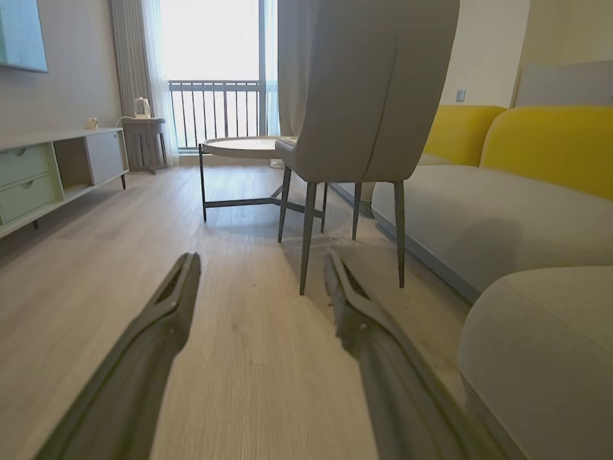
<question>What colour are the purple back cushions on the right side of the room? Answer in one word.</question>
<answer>Yellow</answer>
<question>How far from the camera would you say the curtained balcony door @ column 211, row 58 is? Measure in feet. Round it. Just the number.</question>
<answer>11</answer>
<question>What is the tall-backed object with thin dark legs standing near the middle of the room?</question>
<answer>It is an upholstered chair.</answer>
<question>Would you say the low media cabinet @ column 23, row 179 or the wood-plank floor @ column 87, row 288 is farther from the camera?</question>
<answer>low media cabinet</answer>
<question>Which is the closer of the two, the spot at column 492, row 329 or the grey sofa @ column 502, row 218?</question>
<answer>spot at column 492, row 329</answer>
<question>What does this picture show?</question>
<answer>It shows a living room seen from low down, with a chair, a round table, a sofa and a low cabinet, and two gripper fingers in the foreground.</answer>
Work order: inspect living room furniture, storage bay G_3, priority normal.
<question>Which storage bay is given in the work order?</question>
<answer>The work order gives storage bay G_3.</answer>
